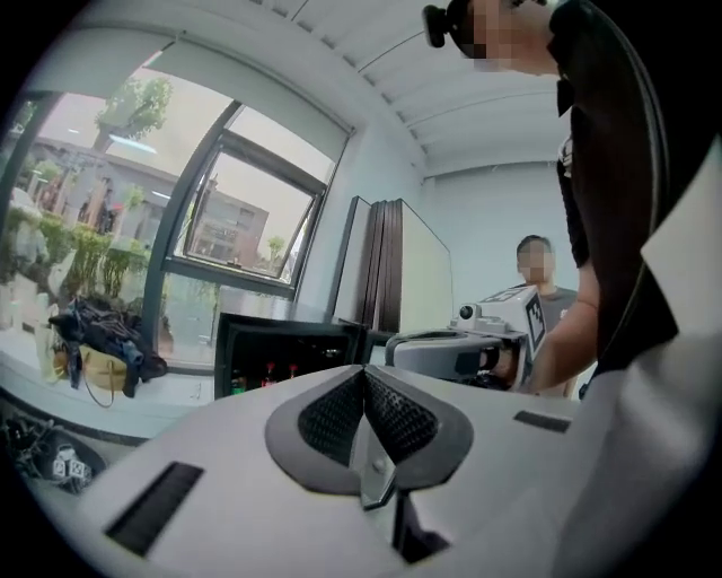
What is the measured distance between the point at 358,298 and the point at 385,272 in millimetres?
248

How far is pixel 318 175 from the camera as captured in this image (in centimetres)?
122.8

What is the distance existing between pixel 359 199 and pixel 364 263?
1.522ft

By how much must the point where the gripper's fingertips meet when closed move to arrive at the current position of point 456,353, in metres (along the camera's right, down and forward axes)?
(0.067, 0.000, 0.012)

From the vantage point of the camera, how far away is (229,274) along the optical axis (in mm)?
935

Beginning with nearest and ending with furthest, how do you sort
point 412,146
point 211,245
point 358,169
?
point 211,245
point 358,169
point 412,146

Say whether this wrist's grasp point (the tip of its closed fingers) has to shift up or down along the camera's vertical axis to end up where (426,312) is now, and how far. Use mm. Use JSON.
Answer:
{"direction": "down", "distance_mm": 106}

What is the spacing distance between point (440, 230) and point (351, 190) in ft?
3.701

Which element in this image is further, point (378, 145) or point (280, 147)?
point (378, 145)

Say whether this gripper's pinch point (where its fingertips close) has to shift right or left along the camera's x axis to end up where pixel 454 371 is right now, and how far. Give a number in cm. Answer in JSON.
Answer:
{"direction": "right", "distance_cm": 6.7}

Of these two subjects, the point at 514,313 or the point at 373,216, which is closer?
the point at 514,313

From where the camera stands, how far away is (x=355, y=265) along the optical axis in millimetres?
1084

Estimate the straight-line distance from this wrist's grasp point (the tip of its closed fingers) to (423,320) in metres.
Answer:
0.996

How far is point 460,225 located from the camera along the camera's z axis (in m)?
1.598

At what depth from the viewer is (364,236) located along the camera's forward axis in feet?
3.726

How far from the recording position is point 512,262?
122.3 centimetres

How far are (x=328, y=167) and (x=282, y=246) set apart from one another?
31.10 inches

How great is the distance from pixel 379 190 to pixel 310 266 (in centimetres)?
85.6

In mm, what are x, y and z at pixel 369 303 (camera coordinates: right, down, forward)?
(40, 92, 1019)

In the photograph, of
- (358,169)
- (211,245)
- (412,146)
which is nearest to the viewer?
(211,245)

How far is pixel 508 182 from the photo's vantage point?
1.292 m

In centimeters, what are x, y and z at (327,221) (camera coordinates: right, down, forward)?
(-25.6, -48.1, 117.7)

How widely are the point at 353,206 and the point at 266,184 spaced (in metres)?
0.665

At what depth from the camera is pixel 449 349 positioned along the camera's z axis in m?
0.122

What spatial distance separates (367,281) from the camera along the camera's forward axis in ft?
3.518

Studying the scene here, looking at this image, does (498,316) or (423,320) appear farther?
(423,320)

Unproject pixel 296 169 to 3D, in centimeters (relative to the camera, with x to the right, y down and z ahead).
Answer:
(-50.4, -89.4, 108.7)
